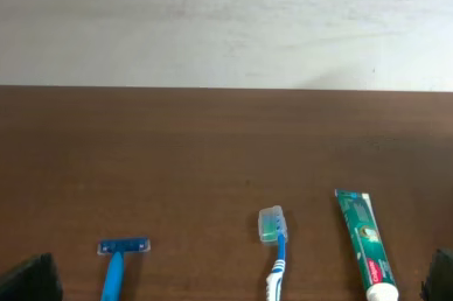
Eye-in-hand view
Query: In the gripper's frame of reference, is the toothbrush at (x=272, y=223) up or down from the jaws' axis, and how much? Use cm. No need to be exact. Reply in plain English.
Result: The gripper's vertical error to the toothbrush at (x=272, y=223), expressed in its own frame, is 15 centimetres down.
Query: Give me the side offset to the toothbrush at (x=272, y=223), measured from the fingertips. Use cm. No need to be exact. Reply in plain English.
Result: The left-right offset of the toothbrush at (x=272, y=223) with respect to the end effector is 2 centimetres to the right.
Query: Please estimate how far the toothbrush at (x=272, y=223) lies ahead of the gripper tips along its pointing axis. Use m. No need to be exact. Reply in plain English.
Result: Along where the gripper points, the separation between its tips and the toothbrush at (x=272, y=223) is 0.20 metres.
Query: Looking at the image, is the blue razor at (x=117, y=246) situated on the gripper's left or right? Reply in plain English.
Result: With respect to the fingers, the blue razor at (x=117, y=246) is located on the left.
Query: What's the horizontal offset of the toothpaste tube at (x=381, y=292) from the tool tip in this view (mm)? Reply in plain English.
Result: The off-center distance of the toothpaste tube at (x=381, y=292) from the gripper centerline is 95 millimetres to the right.
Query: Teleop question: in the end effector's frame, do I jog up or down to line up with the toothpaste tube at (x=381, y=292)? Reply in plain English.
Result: For pointing at the toothpaste tube at (x=381, y=292), the required vertical shift in gripper coordinates is down.
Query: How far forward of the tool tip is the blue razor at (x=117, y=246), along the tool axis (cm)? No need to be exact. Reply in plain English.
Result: The forward offset of the blue razor at (x=117, y=246) from the gripper's fingertips along the gripper's axis is 18 centimetres.
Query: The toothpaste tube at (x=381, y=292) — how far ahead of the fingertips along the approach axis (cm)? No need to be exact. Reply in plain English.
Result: Along the tool axis, the toothpaste tube at (x=381, y=292) sits beyond the tool tip by 12 centimetres.
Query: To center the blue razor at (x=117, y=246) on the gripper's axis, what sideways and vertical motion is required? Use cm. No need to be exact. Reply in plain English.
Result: In the gripper frame, pointing the fingers straight at the blue razor at (x=117, y=246) calls for a shift of 11 centimetres to the left and 16 centimetres down.
